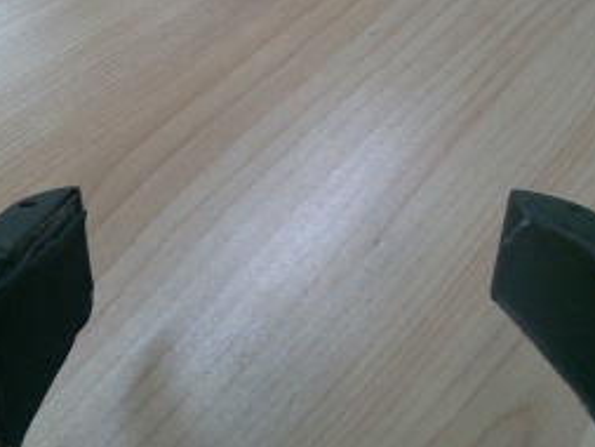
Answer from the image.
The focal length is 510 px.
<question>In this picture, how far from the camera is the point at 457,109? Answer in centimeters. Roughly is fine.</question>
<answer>It's 17 cm away.</answer>
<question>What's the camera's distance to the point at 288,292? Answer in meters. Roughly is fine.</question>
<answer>I'd estimate 0.14 m.</answer>
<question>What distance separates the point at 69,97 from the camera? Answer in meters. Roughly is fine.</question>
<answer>Roughly 0.17 m from the viewpoint.</answer>
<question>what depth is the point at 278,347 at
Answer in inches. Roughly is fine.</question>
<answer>It's 5 in away.</answer>
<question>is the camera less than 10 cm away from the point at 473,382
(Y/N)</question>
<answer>N</answer>
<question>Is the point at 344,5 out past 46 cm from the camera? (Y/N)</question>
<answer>N</answer>
